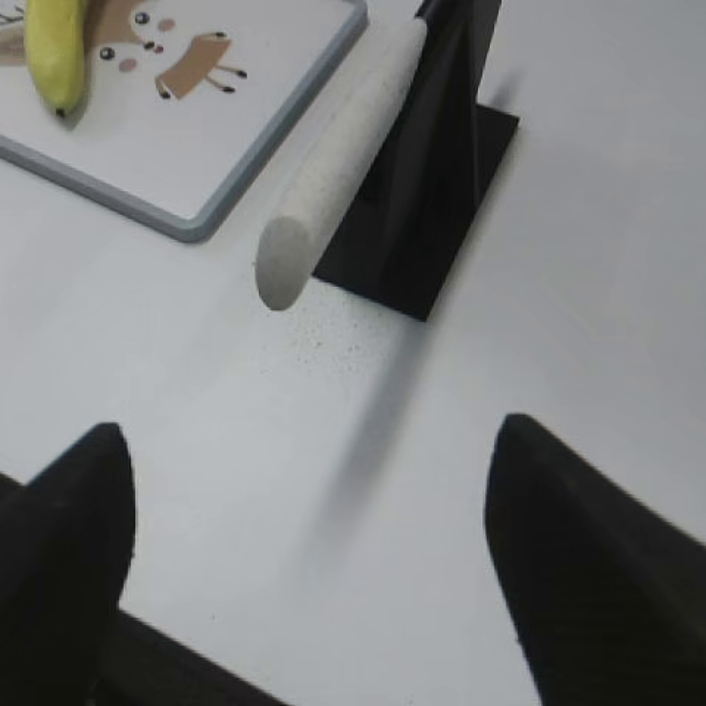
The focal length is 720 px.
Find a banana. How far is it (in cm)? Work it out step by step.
Position in the image: (56, 58)
Opposite edges: (27, 58), (84, 58)
Size in pixels = 84 − 27 = 57 px
Physical size ≈ 3.2 cm
Distance from the camera = focal length × physical size / size in pixels = 720 × 3.2 / 57 = 40.4 cm
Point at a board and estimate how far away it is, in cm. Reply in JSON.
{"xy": [199, 81], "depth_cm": 45.3}
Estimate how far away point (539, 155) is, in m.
0.436
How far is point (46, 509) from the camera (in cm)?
8.9
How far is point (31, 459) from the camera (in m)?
0.337
